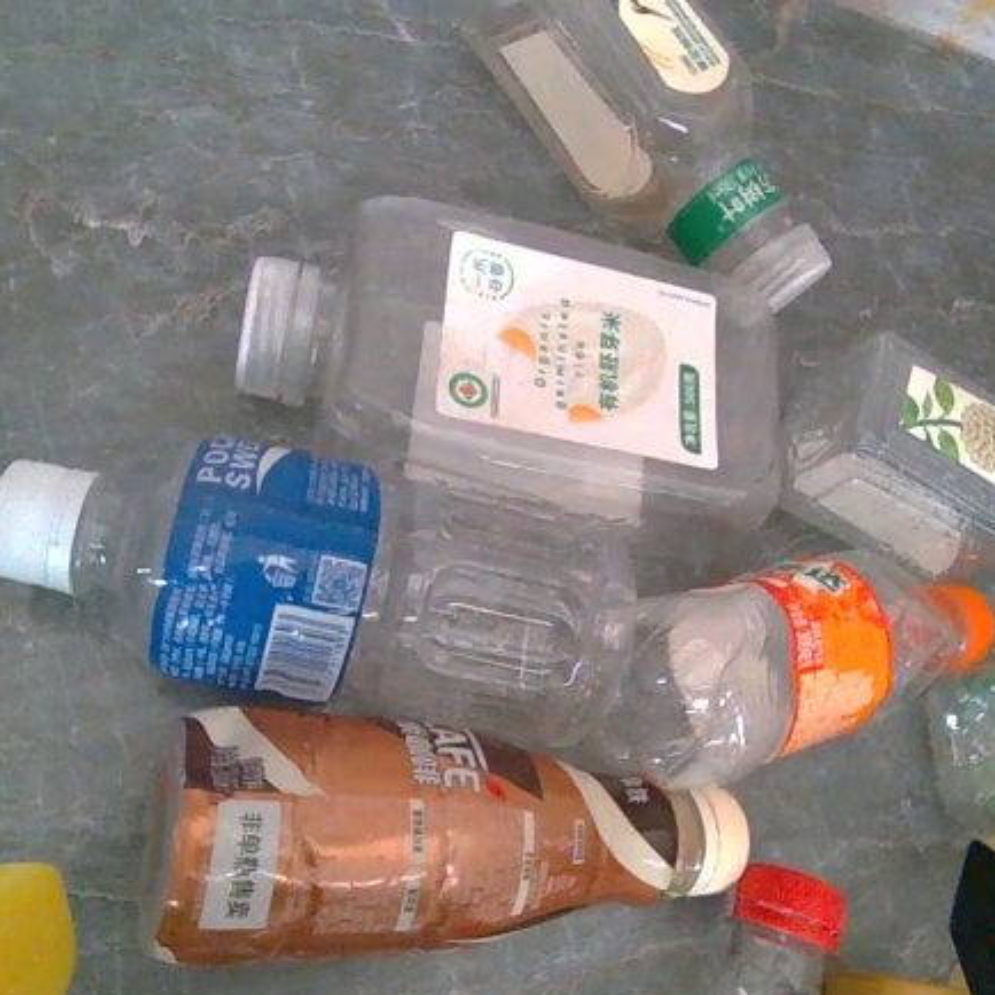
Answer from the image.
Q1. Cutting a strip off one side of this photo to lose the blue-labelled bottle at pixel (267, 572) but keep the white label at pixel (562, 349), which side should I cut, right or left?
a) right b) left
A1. b) left

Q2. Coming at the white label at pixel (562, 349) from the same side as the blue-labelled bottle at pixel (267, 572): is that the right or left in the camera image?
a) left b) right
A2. a) left

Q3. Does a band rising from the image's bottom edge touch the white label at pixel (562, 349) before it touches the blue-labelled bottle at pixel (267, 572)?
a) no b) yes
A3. a) no

